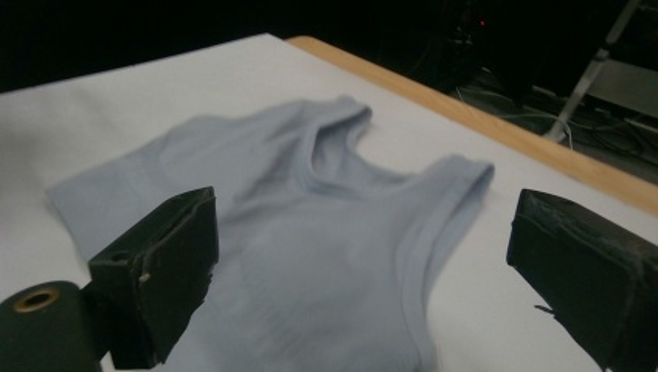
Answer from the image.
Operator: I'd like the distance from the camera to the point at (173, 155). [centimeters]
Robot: Close to 31.5 cm.
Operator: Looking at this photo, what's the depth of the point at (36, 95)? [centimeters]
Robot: 43.1 cm from the camera.
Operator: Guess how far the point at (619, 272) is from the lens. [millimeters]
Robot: 61 mm from the camera.
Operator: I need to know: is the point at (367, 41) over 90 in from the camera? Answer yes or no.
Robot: no
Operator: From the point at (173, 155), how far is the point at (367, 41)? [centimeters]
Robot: They're about 146.5 cm apart.
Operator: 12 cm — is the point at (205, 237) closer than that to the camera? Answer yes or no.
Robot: yes
